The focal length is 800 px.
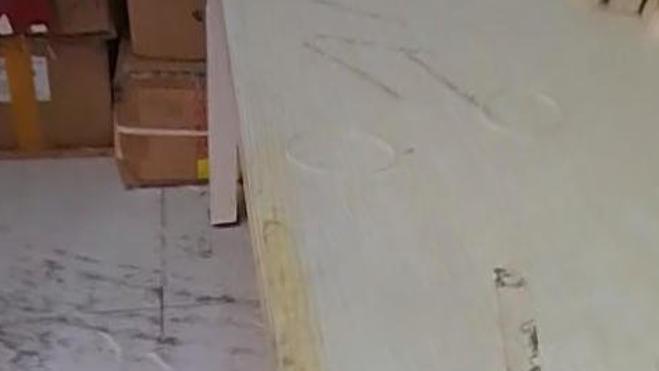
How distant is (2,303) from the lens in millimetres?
1325

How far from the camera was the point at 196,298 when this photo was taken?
1.373 m

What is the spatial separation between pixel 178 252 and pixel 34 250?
0.254 m

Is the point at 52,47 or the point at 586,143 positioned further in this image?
the point at 52,47

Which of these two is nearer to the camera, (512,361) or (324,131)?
(512,361)

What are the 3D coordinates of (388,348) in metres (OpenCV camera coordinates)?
(0.026, 0.072, 0.353)

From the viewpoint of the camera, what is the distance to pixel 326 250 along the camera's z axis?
407 mm

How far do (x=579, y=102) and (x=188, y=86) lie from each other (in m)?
1.045

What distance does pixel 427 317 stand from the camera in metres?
0.367

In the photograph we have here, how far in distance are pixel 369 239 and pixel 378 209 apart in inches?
1.04

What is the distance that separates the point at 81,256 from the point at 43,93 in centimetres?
40.8

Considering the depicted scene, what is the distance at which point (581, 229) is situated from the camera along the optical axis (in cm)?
42.2

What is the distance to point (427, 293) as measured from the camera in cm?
37.9

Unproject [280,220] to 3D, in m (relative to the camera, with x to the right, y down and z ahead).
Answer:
(-0.026, 0.018, 0.417)

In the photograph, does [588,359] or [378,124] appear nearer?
[588,359]

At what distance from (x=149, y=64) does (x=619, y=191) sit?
1150mm

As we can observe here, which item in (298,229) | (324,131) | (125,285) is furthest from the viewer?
(125,285)

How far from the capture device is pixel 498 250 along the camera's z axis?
408 millimetres

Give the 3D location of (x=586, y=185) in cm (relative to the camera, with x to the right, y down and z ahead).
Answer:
(14.8, 0.0, 45.8)

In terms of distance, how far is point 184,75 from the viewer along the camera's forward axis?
1.456 m

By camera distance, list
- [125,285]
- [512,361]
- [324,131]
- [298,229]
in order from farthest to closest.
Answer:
[125,285], [324,131], [298,229], [512,361]

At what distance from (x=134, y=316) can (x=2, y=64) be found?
59.6cm

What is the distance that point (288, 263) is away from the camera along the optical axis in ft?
1.289
